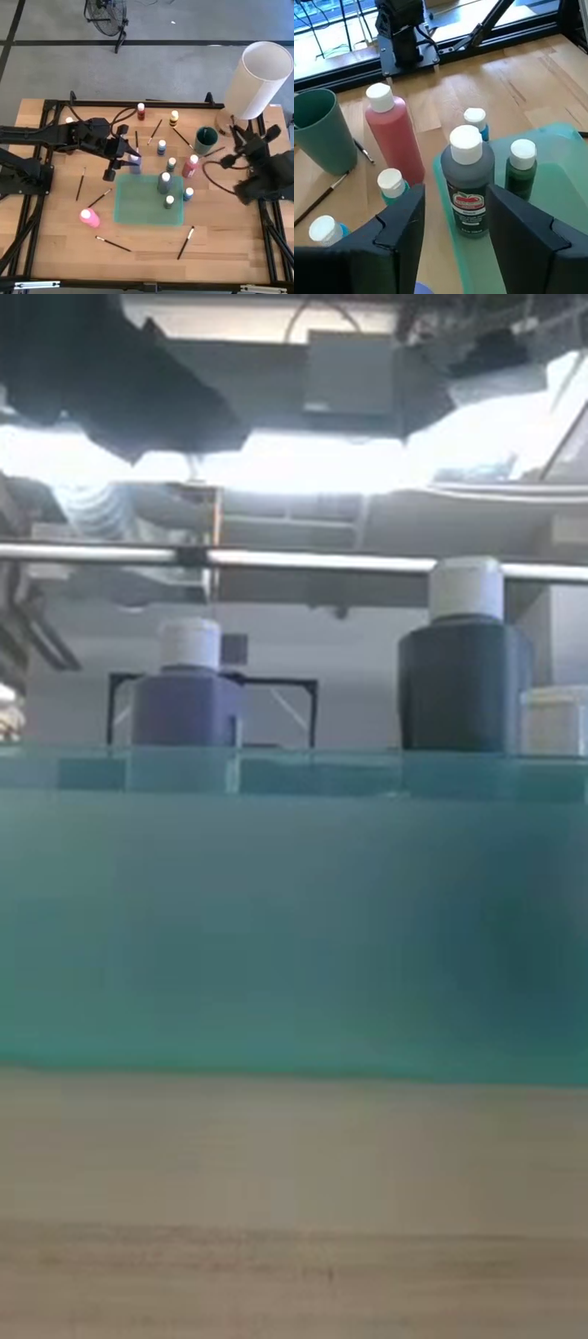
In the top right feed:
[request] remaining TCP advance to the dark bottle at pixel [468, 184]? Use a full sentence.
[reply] Along the tool axis, the dark bottle at pixel [468, 184] sits beyond the tool tip by 0.113m.
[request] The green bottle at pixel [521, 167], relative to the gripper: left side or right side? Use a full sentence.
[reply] The green bottle at pixel [521, 167] lies to the gripper's right.
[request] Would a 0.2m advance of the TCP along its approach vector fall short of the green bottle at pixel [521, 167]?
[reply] no
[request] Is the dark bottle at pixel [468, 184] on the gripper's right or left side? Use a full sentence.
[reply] From the hand's current position, the dark bottle at pixel [468, 184] is to the right.
